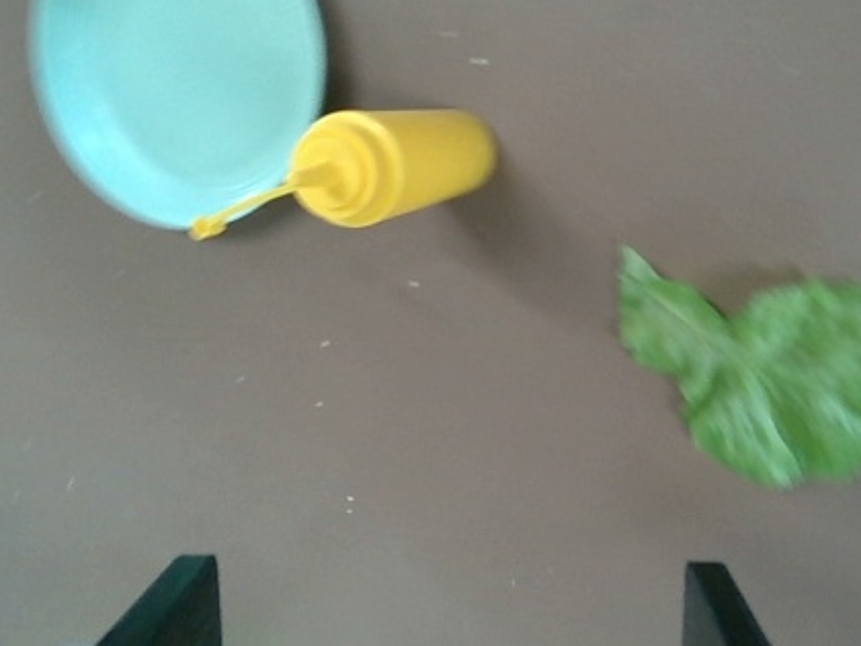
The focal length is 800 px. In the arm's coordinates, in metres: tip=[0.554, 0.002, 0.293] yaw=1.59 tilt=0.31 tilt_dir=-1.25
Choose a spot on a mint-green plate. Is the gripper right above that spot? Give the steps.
Mint-green plate: at (175, 31)
Going straight down, the gripper lands at: (641, 294)
Gap right in the picture ≈ -0.286 m
Gap up in the picture ≈ 0.149 m
Picture right, in the arm's axes = (cos(yaw), sin(yaw)) = (cos(1.59), sin(1.59)) = (-0.019, 1.000)
Picture up, in the arm's axes = (-sin(yaw), cos(yaw)) = (-1.000, -0.019)
Move = gap right * picture right + gap up * picture up = -0.286 * (-0.019, 1.000) + 0.149 * (-1.000, -0.019) = (-0.144, -0.289) m
Target = tip + move = (0.554, 0.002) + (-0.144, -0.289) = (0.410, -0.287) m
Distance to move = sqrt((-0.144)^2 + (-0.289)^2) = 0.323 m
Lined up (within 0.02 m)? 0.323 >= 0.02, so no
